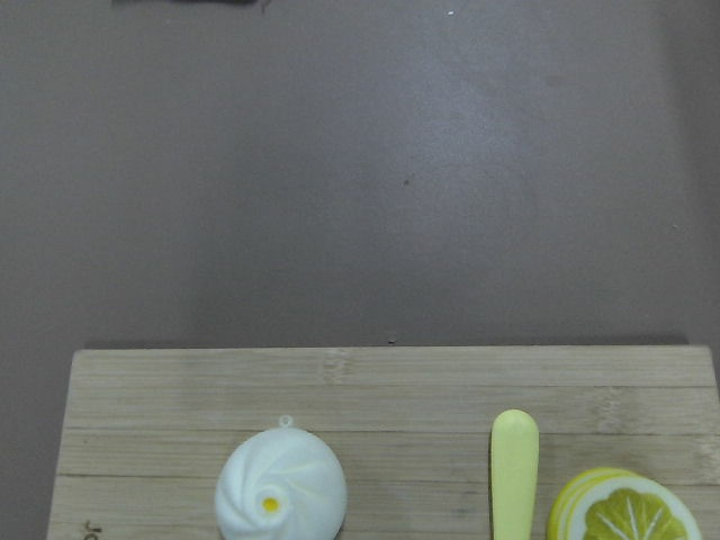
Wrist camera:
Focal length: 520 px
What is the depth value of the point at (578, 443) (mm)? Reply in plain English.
About 249 millimeters.

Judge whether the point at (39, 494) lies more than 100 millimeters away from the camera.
yep

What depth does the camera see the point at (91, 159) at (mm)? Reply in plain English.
The point at (91, 159) sits about 333 millimeters away.

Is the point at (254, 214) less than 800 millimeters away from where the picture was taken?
yep

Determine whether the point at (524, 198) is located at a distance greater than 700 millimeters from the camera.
nope

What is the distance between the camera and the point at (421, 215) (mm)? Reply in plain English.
305 millimeters or so.

